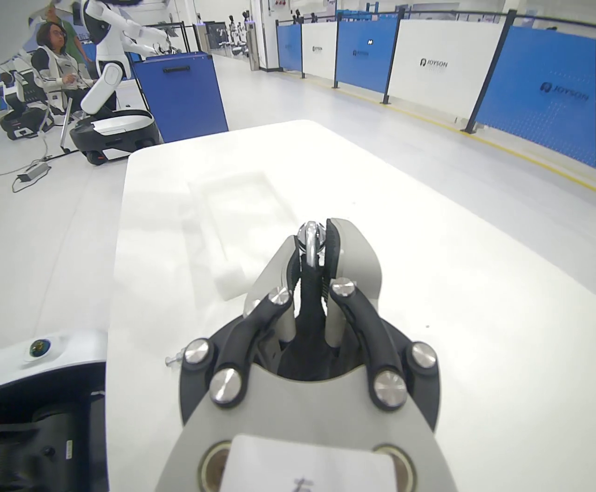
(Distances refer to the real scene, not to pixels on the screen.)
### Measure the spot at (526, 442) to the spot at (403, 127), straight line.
about 304.7 cm

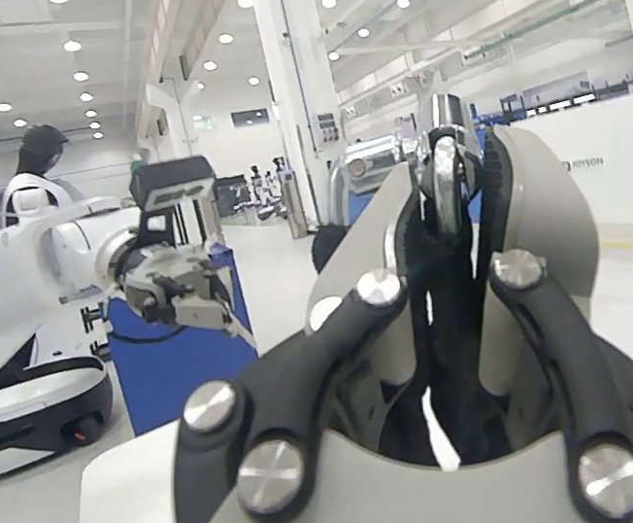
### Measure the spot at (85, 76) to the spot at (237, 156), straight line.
about 270.5 cm

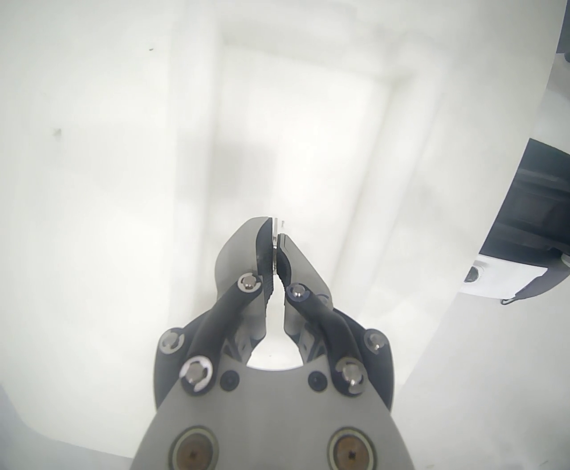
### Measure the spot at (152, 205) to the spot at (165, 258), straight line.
about 5.2 cm

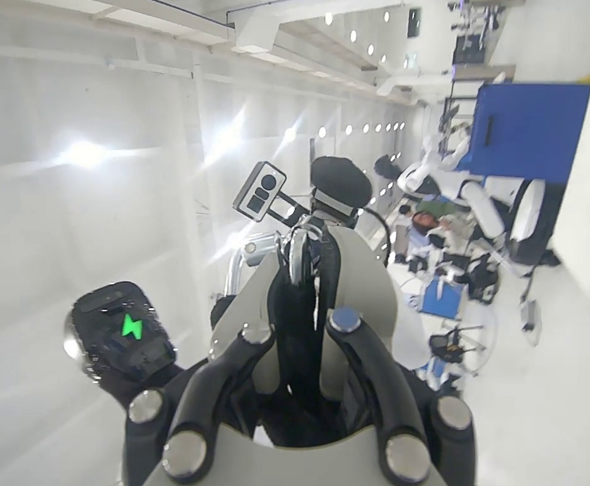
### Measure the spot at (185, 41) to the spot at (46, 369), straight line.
about 420.7 cm

